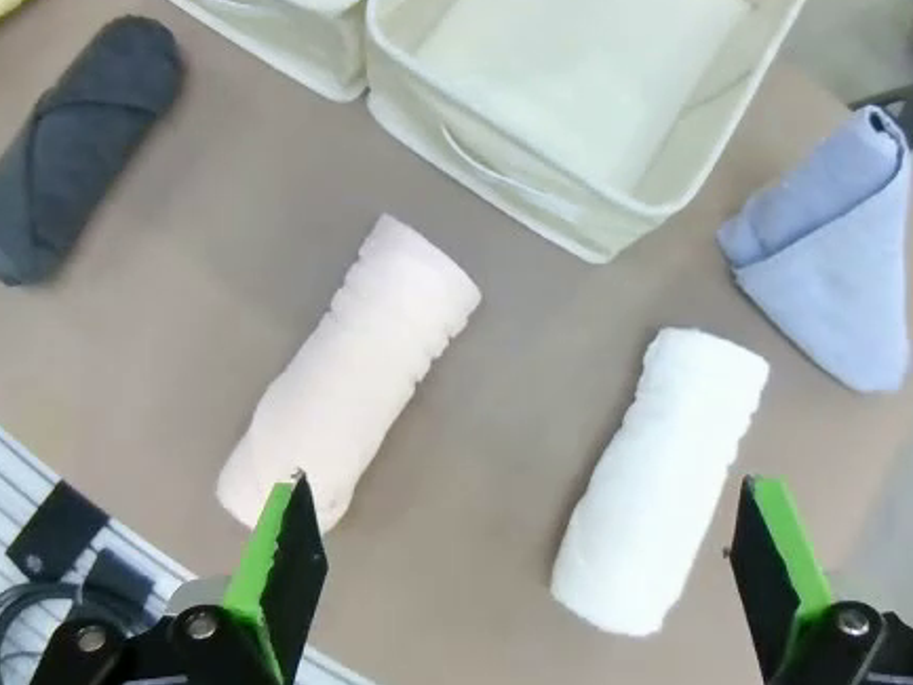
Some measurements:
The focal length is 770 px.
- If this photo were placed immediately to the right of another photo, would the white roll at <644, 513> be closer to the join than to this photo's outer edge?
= no
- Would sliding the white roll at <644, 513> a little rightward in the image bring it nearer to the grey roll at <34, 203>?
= no
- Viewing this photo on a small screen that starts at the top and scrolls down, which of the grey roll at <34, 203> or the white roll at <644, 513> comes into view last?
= the white roll
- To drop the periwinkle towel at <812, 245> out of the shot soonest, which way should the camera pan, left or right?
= left
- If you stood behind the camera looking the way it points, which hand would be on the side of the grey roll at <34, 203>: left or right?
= left
